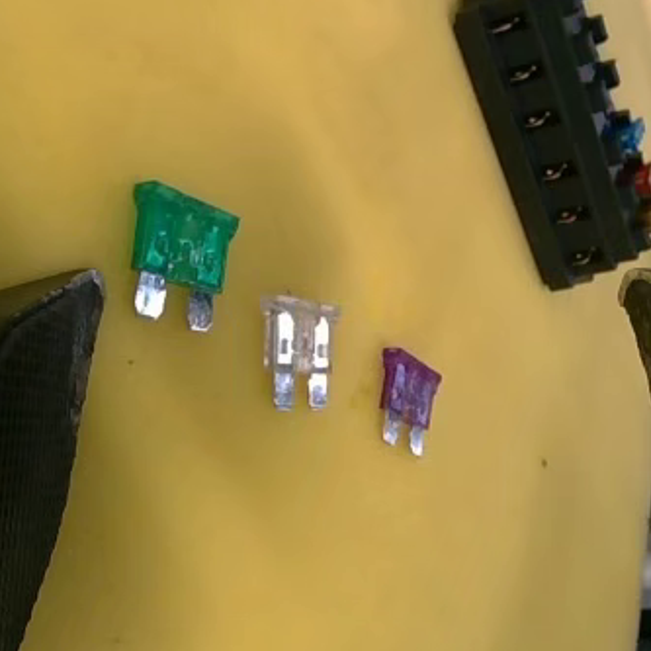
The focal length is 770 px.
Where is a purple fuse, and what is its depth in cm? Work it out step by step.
Position in the image: (409, 388)
Edges: (411, 354), (411, 454)
Span in the image = 454 - 354 = 100 px
True span ≈ 2.0 cm
Depth = focal length * true span / span in the image = 770 * 2.0 / 100 = 15.4 cm
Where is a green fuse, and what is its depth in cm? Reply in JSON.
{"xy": [184, 247], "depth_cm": 11.2}
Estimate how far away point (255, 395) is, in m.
0.123
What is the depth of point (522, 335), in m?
0.218
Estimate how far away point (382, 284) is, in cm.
16.2
